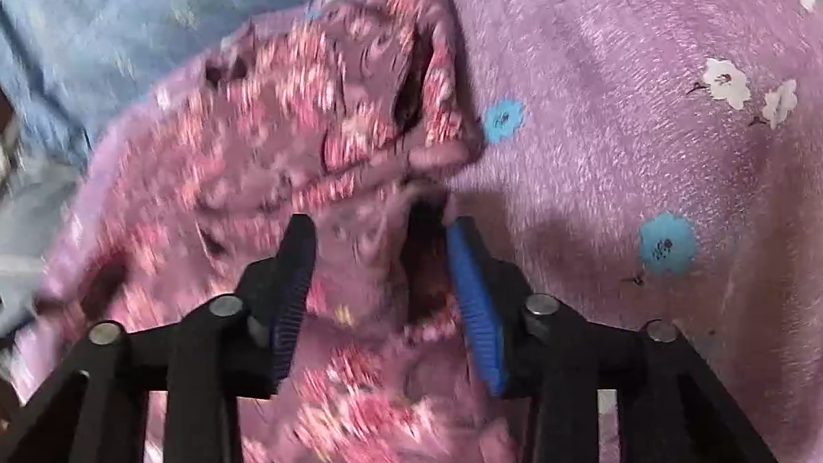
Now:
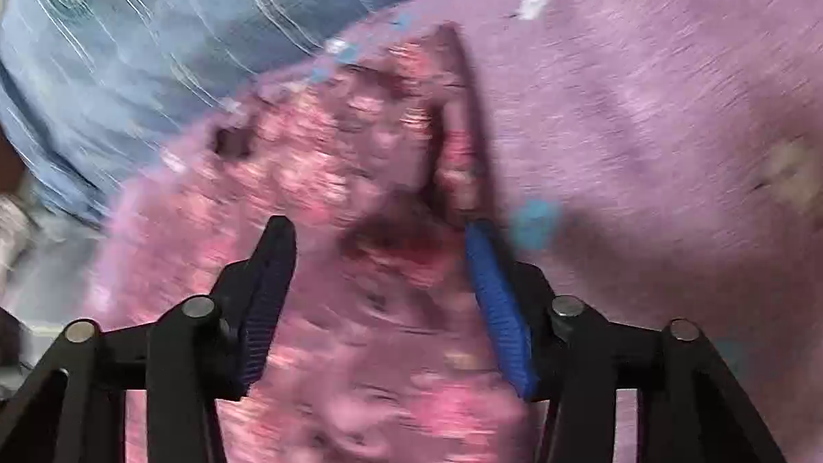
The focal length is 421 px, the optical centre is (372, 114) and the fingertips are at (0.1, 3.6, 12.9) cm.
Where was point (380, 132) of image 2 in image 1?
[371, 49]
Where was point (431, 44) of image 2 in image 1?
out of view
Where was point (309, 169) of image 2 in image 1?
[299, 85]
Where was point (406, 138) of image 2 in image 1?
[392, 52]
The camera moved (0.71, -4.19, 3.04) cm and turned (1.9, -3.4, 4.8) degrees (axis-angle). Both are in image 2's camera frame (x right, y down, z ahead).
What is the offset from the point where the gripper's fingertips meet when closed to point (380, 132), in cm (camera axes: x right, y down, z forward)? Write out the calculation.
Match in image 1: (371, 49)
Lens distortion: small
With the camera's turn undone = (371, 49) rotated by (-1.9, 3.4, -4.8) degrees = (391, 62)
Shift in y = 62 - 132 = -70 px
Pixels from centre = 62 - 114 = -52 px
Depth = (focal length * move down - pixels from centre * move ahead) / shift = (421 * (-4.19) - (-52) * 3.04) / (-70) = (-1763.99 - (-158.08)) / (-70) = -1605.91 / (-70) = 22.9 cm
Right of the camera = (x - centre x) * depth / focal length = (380 - 372) * 22.9 / 421 = 0.4 cm
Down from the camera = (y - centre y) * depth / focal length = (132 - 114) * 22.9 / 421 = 1.0 cm
From the fingertips = (right, down, depth) - fingertips = (0.4, 1.0, 22.9) - (0.1, 3.6, 12.9) = (0.3, -2.6, 10.0) cm
Between the fingers? no
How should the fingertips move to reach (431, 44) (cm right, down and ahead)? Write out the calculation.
Match in image 1: out of view, so can't triangulate
Depth: about 27.5 cm
Right of the camera = (x - centre x) * depth / focal length = (431 - 372) * 27.5 / 421 = 3.9 cm
Down from the camera = (y - centre y) * depth / focal length = (44 - 114) * 27.5 / 421 = -4.6 cm
From the fingertips = (right, down, depth) - fingertips = (3.9, -4.6, 27.5) - (0.1, 3.6, 12.9) = (3.8, -8.2, 14.6) cm
Between the fingers? no
